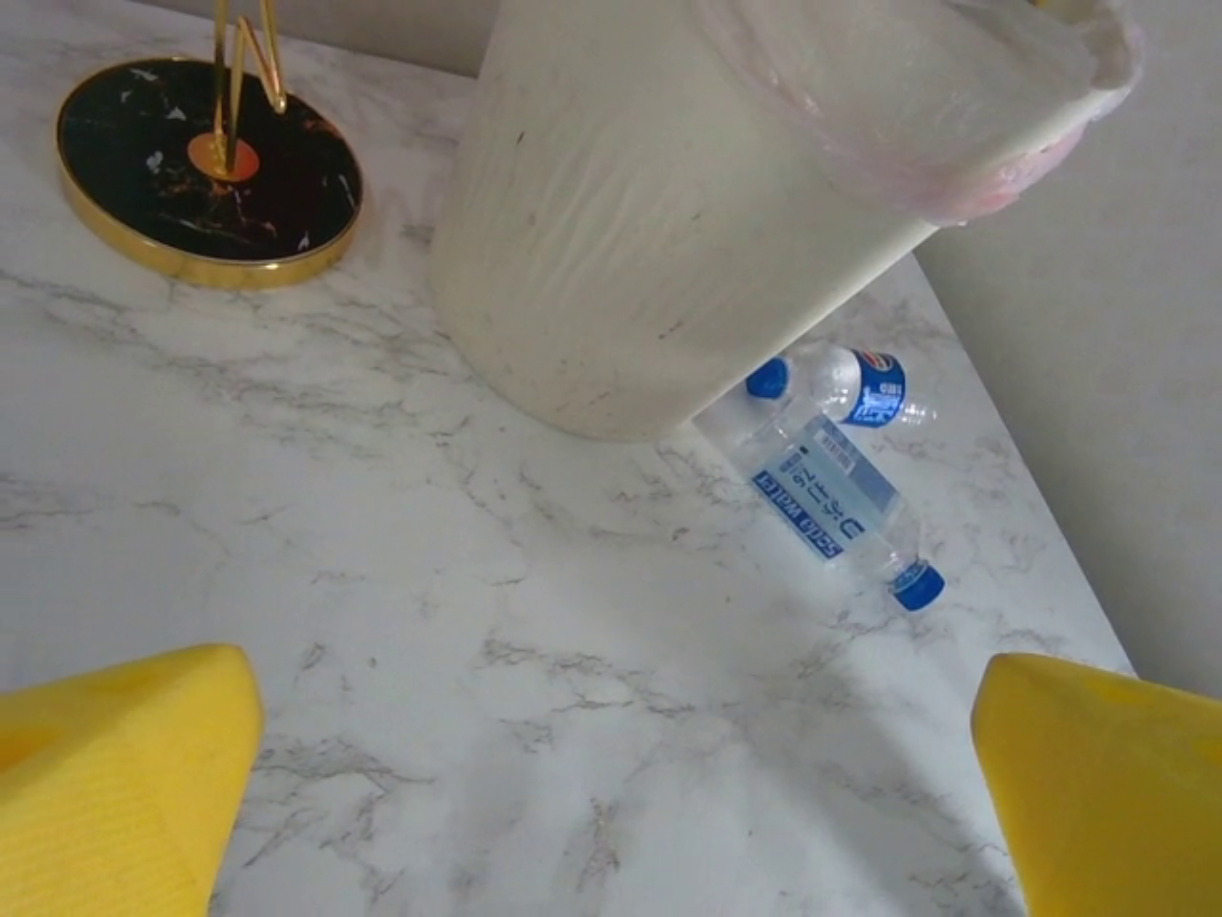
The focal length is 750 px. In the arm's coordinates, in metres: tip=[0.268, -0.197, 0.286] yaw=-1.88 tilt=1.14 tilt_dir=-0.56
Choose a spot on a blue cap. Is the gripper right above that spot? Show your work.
Blue cap: at (919, 587)
Where the gripper would land: (300, 843)
Offset right in the picture ≈ 0.346 m
Offset up in the picture ≈ 0.165 m
Picture right, in the arm's axes = (cos(yaw), sin(yaw)) = (cos(-1.88), sin(-1.88)) = (-0.304, -0.953)
Picture up, in the arm's axes = (-sin(yaw), cos(yaw)) = (0.953, -0.304)
Move = offset right × picture right + offset up × picture up = 0.346 × (-0.304, -0.953) + 0.165 × (0.953, -0.304) = (0.052, -0.380) m
New position = tip + move = (0.268, -0.197) + (0.052, -0.380) = (0.320, -0.577) m
Distance to move = √(0.052² + (-0.380)²) = 0.384 m
Lined up (within 0.02 m)? 0.384 ≥ 0.02, so no
